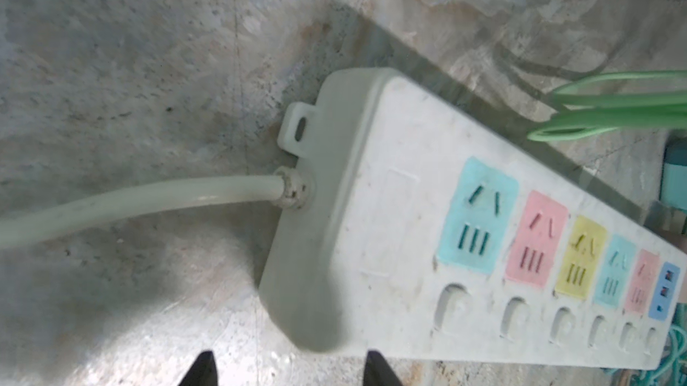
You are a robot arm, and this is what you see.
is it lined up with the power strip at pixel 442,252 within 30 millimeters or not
No
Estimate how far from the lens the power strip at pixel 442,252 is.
120 millimeters
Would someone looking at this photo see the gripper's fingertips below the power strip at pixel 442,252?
Yes
